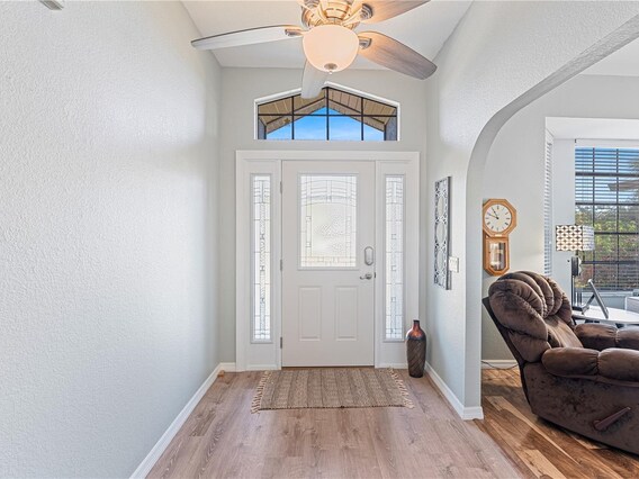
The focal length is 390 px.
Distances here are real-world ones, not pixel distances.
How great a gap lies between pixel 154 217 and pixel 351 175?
6.65ft

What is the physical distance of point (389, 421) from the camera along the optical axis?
2.69m

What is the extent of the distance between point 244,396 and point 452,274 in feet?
6.35

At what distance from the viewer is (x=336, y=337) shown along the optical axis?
148 inches

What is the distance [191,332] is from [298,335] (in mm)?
1159

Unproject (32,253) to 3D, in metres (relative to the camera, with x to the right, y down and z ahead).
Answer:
(-0.95, 0.05, 1.31)

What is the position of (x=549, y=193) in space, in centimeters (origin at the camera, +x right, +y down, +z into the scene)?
(258, -51, 423)

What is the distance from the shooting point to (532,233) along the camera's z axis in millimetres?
3801

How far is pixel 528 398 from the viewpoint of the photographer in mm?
2629

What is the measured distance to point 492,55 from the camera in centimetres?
236

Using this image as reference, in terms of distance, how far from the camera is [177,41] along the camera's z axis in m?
2.61

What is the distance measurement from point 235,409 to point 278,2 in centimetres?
294

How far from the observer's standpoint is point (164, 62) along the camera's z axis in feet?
7.91

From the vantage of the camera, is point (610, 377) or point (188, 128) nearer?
point (610, 377)

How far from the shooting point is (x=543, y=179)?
3.82 metres

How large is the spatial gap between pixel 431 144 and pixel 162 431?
3118 mm

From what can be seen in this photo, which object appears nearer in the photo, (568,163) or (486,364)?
(486,364)

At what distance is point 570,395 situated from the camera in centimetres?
239

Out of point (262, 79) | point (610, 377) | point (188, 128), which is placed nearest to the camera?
point (610, 377)

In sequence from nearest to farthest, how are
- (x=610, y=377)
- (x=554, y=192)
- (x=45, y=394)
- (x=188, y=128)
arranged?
(x=45, y=394), (x=610, y=377), (x=188, y=128), (x=554, y=192)

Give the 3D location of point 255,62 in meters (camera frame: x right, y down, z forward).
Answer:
(-0.59, -1.66, 3.64)

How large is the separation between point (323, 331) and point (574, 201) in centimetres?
336
